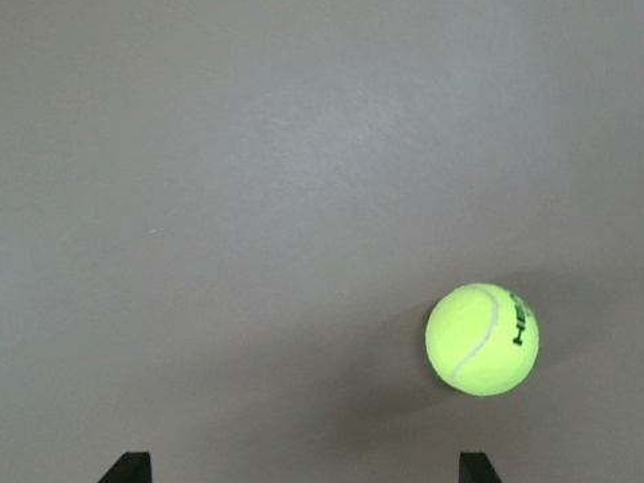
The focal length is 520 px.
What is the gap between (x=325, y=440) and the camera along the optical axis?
32.1 cm

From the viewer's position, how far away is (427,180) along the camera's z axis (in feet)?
1.011

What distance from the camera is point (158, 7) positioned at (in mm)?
317

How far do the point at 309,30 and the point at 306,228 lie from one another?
116 millimetres

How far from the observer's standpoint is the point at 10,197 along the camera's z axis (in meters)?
0.328

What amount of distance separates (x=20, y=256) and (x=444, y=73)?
28.0 centimetres

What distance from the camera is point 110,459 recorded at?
329 mm

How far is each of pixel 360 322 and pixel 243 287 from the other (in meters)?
0.075

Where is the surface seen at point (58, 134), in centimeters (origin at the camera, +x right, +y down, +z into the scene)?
(-16.1, -6.5, 32.5)

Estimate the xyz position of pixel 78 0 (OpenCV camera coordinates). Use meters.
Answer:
(-0.147, -0.145, 0.323)

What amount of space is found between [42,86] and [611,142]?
33.9 centimetres

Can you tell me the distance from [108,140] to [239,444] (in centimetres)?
20.6

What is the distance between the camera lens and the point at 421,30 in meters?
0.301

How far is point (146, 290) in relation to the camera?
32.3cm

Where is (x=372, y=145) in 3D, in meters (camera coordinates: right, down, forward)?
(0.030, -0.057, 0.311)

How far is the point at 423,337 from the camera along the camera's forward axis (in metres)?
0.313

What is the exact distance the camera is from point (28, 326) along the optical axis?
32.9 centimetres
